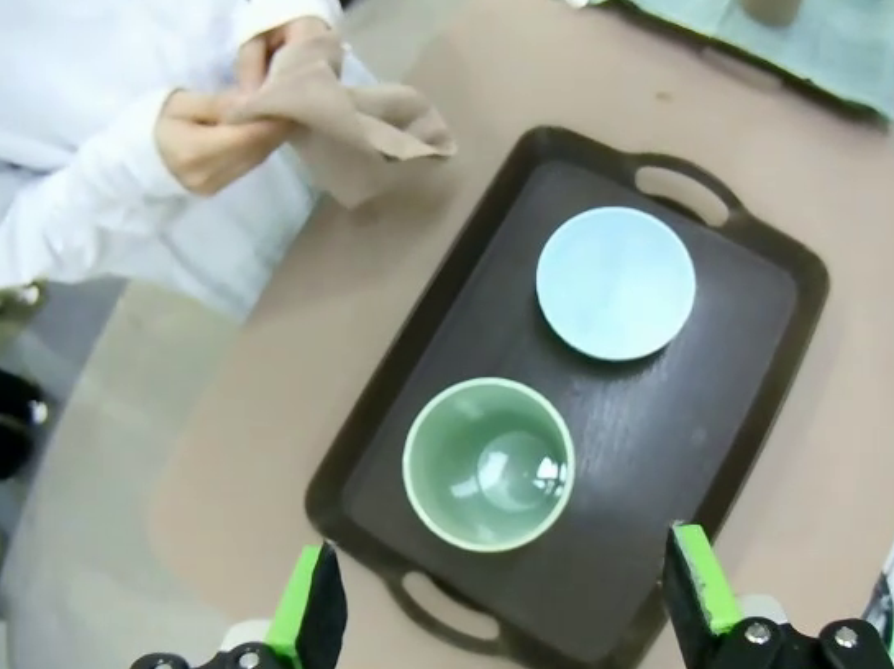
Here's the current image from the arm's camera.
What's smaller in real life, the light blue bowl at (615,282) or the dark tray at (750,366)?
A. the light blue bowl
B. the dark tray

A.

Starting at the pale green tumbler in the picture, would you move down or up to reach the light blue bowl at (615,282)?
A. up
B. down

A.

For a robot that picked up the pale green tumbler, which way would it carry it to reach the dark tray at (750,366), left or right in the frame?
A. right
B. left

A.

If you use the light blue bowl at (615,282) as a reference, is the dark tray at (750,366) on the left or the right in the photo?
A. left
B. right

B.

